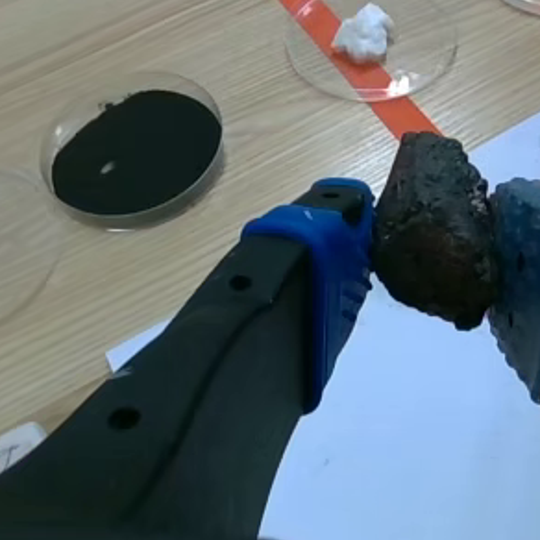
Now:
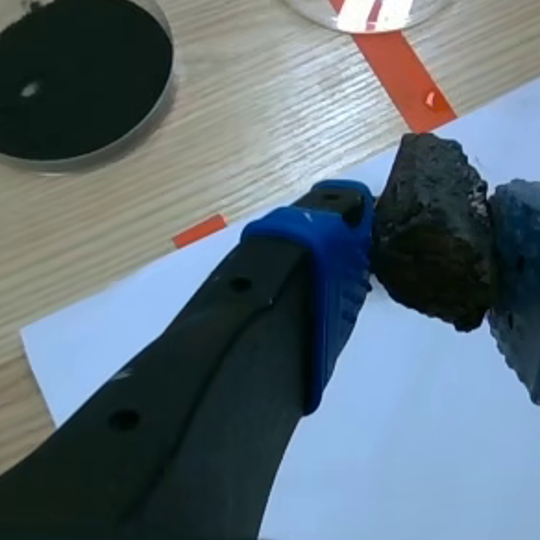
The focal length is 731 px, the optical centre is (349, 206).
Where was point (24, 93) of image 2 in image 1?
[103, 170]
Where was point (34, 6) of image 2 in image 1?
[108, 106]
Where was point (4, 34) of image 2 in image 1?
[85, 129]
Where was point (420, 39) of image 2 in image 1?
[424, 100]
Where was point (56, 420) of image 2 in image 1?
hidden
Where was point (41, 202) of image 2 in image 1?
[120, 252]
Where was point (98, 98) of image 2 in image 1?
[163, 168]
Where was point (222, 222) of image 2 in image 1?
hidden
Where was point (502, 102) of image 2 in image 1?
[498, 141]
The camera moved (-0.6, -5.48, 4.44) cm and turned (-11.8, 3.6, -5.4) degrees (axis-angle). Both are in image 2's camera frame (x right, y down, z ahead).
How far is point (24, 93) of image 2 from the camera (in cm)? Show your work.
Same point in image 1: (103, 170)
Lens distortion: small
Corrected for the turn = (103, 170) rotated by (11.8, -3.6, 5.4) degrees = (53, -14)
Disparity in y = -14 − 93 = -107 px
Pixels from centre = -14 − 206 = -220 px
Depth = (focal length × move down − pixels from centre × move ahead) / disparity = (731 × (-5.48) − (-220) × 4.44) / (-107) = (-4005.88 − (-976.8)) / (-107) = -3029.08 / (-107) = 28.3 cm
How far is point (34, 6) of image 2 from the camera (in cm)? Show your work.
Same point in image 1: (108, 106)
Lens distortion: small
Corrected for the turn = (108, 106) rotated by (11.8, -3.6, 5.4) degrees = (60, -85)
Disparity in y = -85 − 6 = -91 px
Pixels from centre = -85 − 206 = -291 px
Depth = (focal length × move down − pixels from centre × move ahead) / disparity = (731 × (-5.48) − (-291) × 4.44) / (-91) = (-4005.88 − (-1292.04)) / (-91) = -2713.84 / (-91) = 29.8 cm
